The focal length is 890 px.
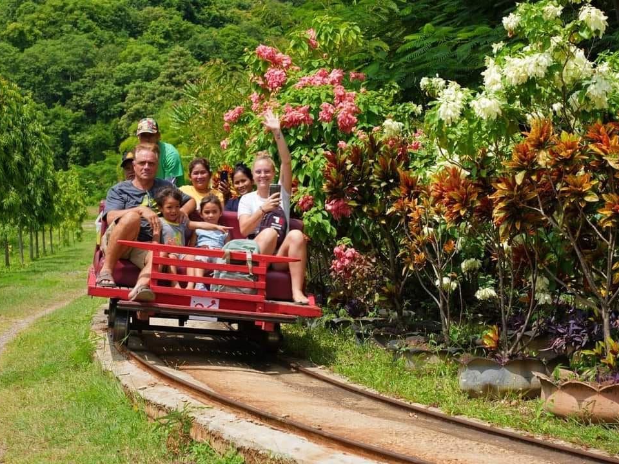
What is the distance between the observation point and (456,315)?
1131 centimetres

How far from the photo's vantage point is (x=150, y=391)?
719cm

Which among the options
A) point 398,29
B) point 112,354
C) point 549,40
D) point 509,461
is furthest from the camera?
point 398,29

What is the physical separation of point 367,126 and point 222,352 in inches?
140

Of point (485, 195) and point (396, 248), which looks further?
point (396, 248)

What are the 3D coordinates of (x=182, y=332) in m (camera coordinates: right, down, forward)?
(-1.47, 1.16, 10.32)

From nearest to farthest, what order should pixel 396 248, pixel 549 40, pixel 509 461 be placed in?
pixel 509 461, pixel 549 40, pixel 396 248

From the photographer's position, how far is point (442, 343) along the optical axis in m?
9.47

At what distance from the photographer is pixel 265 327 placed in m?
8.87

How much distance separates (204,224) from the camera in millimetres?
9468

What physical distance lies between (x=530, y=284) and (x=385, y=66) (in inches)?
208

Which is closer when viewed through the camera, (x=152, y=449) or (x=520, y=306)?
(x=152, y=449)

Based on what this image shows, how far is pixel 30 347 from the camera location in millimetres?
11114

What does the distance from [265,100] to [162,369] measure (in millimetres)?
5810

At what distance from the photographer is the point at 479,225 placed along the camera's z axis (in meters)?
8.25

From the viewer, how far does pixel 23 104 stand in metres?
30.7

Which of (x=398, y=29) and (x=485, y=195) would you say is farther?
(x=398, y=29)

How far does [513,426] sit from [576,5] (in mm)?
6594

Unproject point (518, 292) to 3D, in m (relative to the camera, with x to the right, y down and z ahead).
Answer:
(2.40, 0.70, 10.22)

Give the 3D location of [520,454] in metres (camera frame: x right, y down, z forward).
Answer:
(1.45, 1.52, 6.12)

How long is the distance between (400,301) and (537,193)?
3377 millimetres

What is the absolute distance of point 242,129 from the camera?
12.8 metres

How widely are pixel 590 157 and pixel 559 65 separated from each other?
2.97ft
